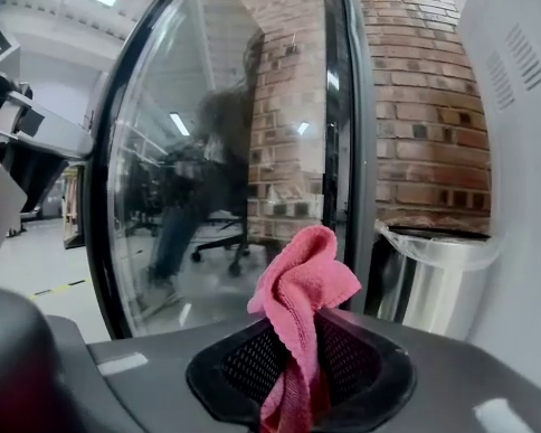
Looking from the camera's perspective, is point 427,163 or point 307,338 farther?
point 427,163

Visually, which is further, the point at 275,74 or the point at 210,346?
the point at 275,74

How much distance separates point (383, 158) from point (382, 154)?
0.01 metres

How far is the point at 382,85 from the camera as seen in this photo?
0.36 metres

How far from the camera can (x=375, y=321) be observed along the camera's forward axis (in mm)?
67

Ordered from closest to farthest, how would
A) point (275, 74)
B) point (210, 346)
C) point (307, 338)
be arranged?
point (210, 346) → point (307, 338) → point (275, 74)

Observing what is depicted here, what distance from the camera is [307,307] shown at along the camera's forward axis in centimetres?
8.6

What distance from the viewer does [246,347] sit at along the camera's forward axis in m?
0.06

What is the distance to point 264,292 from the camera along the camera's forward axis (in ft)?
0.28

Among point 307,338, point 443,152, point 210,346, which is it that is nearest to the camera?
point 210,346

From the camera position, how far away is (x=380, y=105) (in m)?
0.38

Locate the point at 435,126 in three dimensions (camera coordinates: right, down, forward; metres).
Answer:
(0.441, -0.263, 0.304)

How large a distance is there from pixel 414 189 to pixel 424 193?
1.18 inches

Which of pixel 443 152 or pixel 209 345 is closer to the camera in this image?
pixel 209 345

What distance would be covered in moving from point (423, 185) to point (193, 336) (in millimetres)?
531

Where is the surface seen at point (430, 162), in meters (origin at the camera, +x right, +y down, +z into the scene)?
(0.420, -0.155, 0.320)

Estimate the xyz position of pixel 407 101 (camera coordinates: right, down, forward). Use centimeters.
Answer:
(37.4, -34.5, 33.6)

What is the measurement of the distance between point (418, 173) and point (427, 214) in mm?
113

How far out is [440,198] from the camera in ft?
1.02

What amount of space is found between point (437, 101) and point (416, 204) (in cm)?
32.8

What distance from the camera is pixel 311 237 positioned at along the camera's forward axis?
10.3cm

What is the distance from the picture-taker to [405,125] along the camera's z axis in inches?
13.68

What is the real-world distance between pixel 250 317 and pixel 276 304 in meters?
0.02
